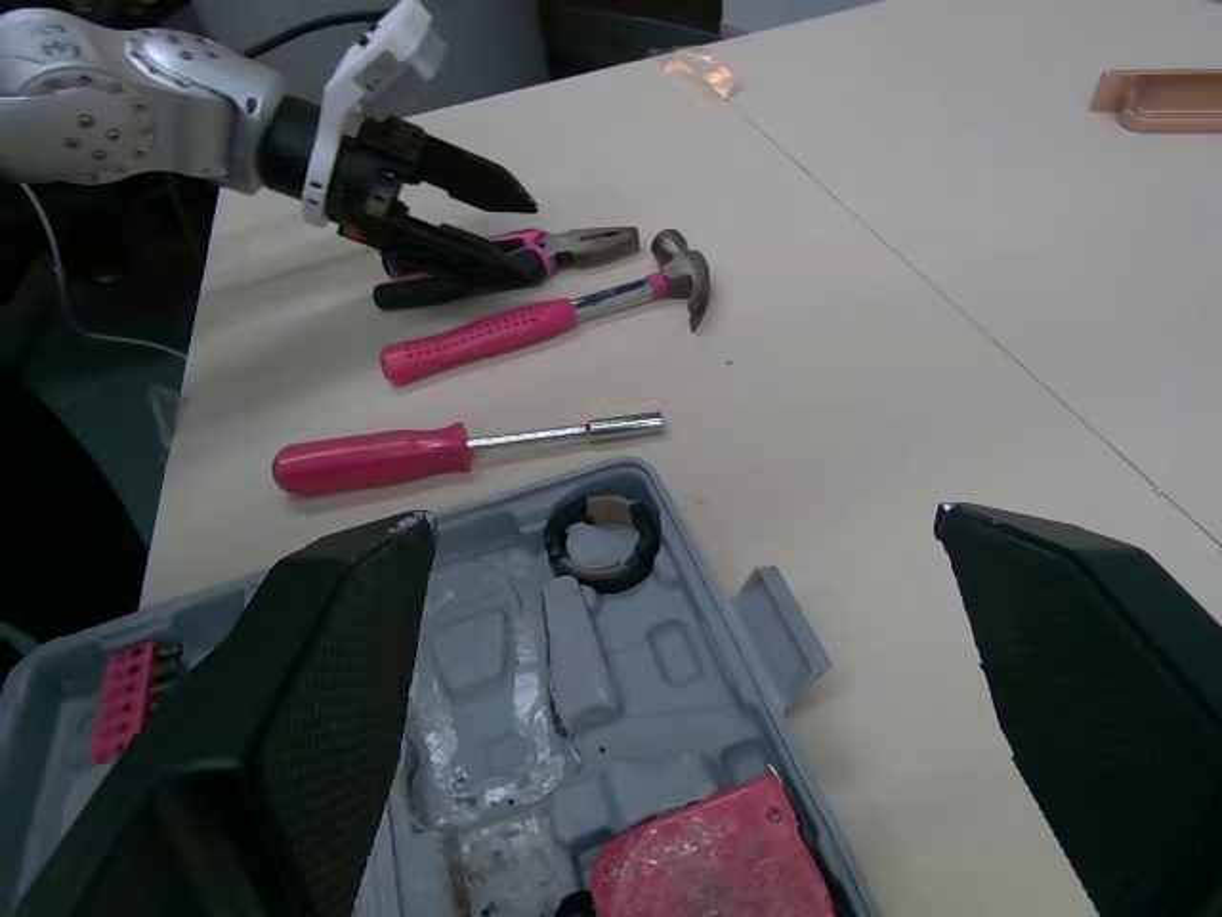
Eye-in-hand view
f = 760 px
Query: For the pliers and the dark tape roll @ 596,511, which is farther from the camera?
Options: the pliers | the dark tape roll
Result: the pliers
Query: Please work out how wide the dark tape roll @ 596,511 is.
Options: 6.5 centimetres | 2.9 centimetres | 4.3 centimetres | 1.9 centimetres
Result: 4.3 centimetres
